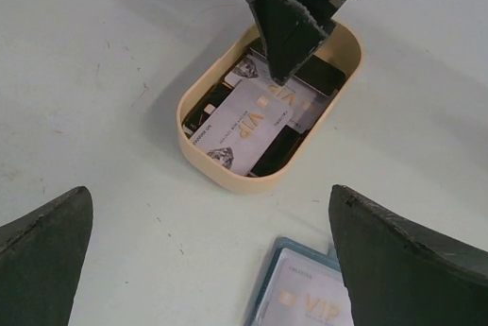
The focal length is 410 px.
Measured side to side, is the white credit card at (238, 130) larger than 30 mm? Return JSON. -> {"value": true}
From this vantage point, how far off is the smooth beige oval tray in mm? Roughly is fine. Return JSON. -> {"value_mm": 385}
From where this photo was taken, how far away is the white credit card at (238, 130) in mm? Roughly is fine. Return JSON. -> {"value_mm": 341}
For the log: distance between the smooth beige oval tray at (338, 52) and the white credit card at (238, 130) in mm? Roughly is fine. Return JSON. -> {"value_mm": 132}
